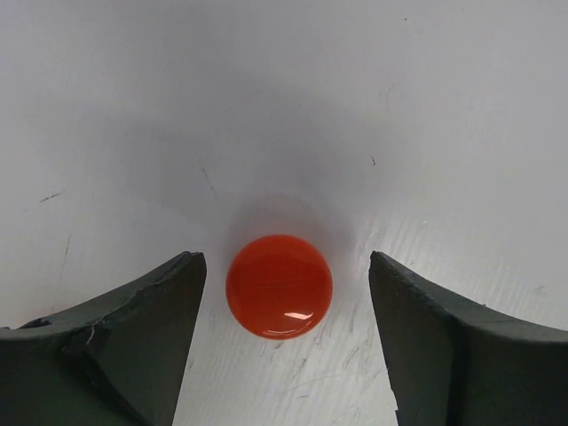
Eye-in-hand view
Point (457, 286) is at a depth of 17 centimetres.
The distance separating point (336, 376) and point (498, 325) is roughly 13 centimetres.
Point (336, 376) is at a depth of 18 centimetres.
Point (498, 325) is at a depth of 7 centimetres.
In this image, the depth of point (532, 151) is roughly 16 centimetres.
Point (442, 170) sits 17 centimetres from the camera.
A string stretched from point (483, 302) to point (532, 151) would measure 8 centimetres.
The camera sees point (324, 198) at a depth of 17 centimetres.
